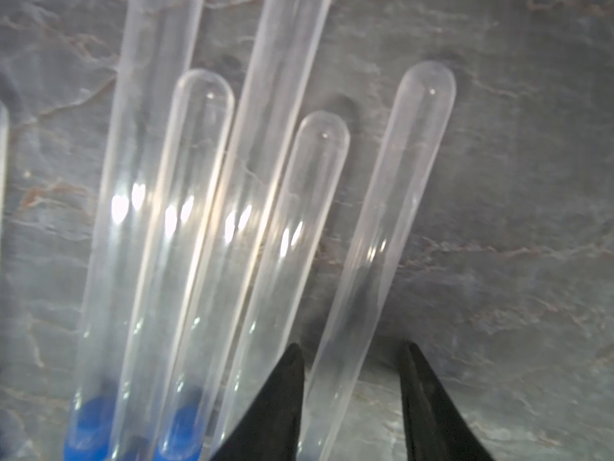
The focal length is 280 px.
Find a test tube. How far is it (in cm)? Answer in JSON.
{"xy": [425, 96], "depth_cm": 7.6}
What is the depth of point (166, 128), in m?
0.082
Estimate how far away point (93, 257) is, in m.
0.094
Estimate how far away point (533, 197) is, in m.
0.081
